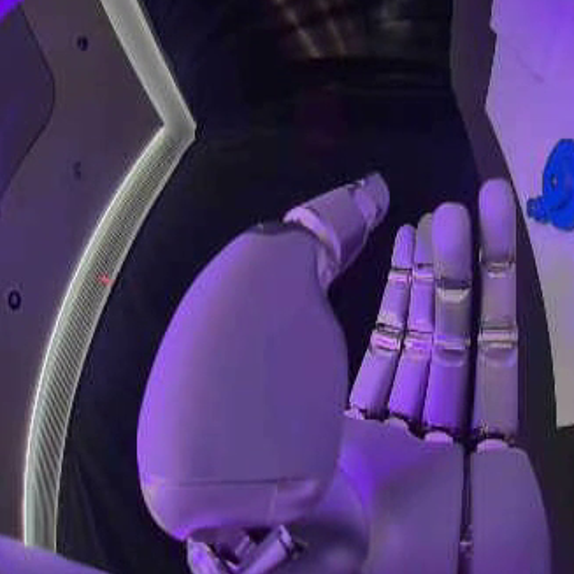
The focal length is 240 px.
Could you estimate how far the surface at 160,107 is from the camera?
The depth is 1316 millimeters.
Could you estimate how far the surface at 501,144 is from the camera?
The depth is 214 millimeters.
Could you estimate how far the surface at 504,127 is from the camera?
The depth is 194 millimeters.
